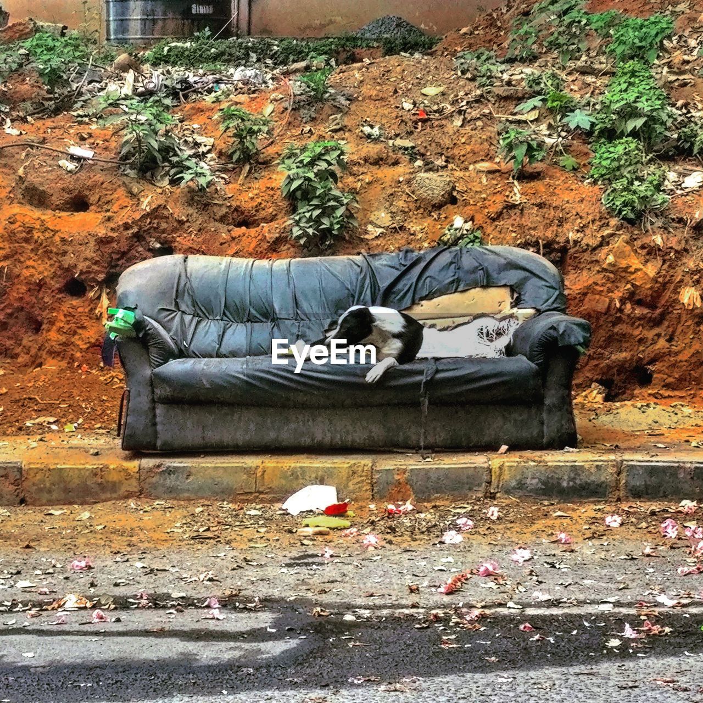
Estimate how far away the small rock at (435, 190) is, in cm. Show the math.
Endpoints: (411, 188), (454, 188)
Real size ≈ 34.9 cm
Size in pixels = 454 - 411 = 43 px
Focal length ≈ 1070 px
Depth = focal length * real size / size in pixels = 1070 * 34.9 / 43 = 868.4 cm
